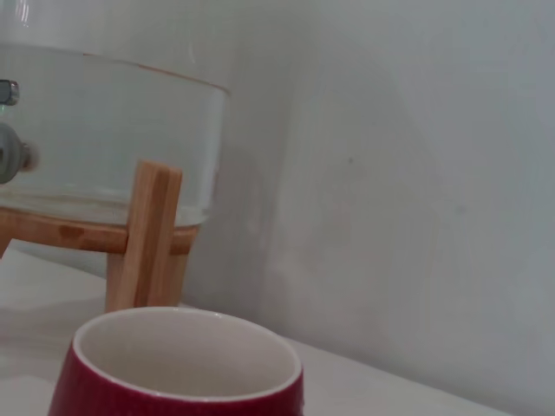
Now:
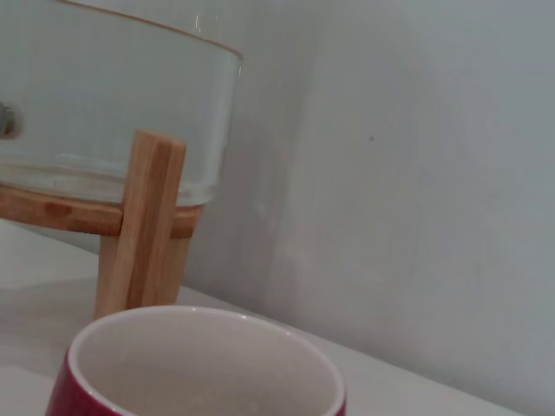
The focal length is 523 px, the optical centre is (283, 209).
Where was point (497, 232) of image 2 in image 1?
[467, 242]
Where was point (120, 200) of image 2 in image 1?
[125, 222]
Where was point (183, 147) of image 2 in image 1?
[179, 174]
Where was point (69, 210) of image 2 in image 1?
[81, 231]
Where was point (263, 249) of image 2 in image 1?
[255, 265]
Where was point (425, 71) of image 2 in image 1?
[396, 99]
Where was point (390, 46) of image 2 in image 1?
[364, 77]
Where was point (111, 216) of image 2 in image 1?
[117, 236]
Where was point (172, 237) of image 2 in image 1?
[171, 253]
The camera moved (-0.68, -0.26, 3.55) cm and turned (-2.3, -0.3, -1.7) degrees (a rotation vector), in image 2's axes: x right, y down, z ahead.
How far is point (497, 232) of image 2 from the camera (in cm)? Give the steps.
Same point in image 1: (467, 242)
Lens distortion: small
With the camera's turn undone = (467, 242) rotated by (2.3, 0.3, 1.7) degrees = (469, 226)
Shift in x = 469 - 497 = -28 px
Pixels from centre = 469 - 283 = 186 px
Depth = (focal length × move right - pixels from centre × move ahead) / shift = (523 × (-0.68) - 186 × 3.55) / (-28) = (-355.64 - 660.3) / (-28) = -1015.94 / (-28) = 36.3 cm
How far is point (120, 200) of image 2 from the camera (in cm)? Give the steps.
Same point in image 1: (125, 222)
Lens distortion: small
With the camera's turn undone = (125, 222) rotated by (2.3, 0.3, 1.7) degrees = (128, 196)
Shift in x = 128 - 120 = 8 px, too small to triangulate
Depth ≈ 25.7 cm
